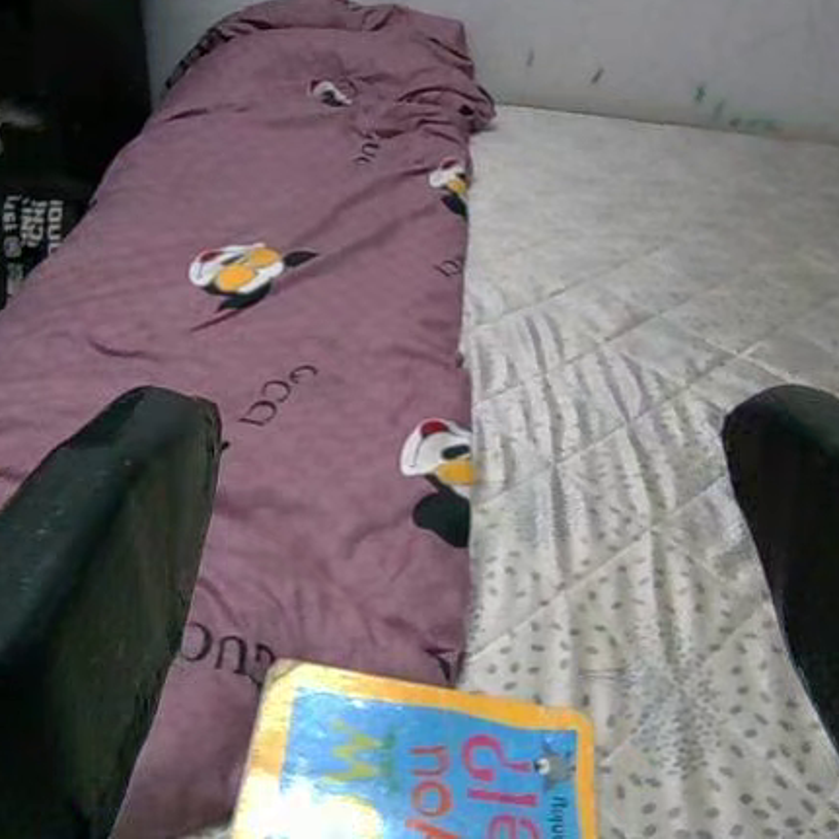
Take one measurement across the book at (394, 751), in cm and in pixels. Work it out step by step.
Real size ≈ 18.1 cm
Edges: (250, 751), (592, 751)
Size in the image = 592 − 250 = 342 px
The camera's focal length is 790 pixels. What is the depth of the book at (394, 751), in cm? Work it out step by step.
Distance = focal length × real size ÷ size in the image = 790 × 18.1 ÷ 342 = 41.8 cm
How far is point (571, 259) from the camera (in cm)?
92.9
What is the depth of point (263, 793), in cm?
38.6
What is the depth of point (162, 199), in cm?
90.9
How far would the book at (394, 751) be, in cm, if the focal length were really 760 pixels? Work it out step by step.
Distance = focal length × real size ÷ size in the image = 760 × 18.1 ÷ 342 = 40.2 cm
